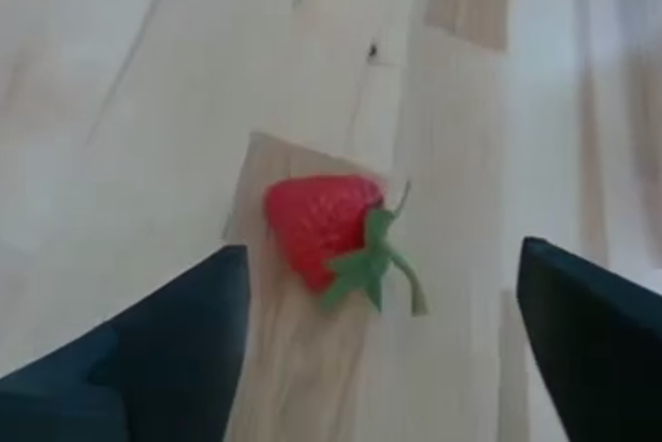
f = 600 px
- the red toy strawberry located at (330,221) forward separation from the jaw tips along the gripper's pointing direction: 0.045 m
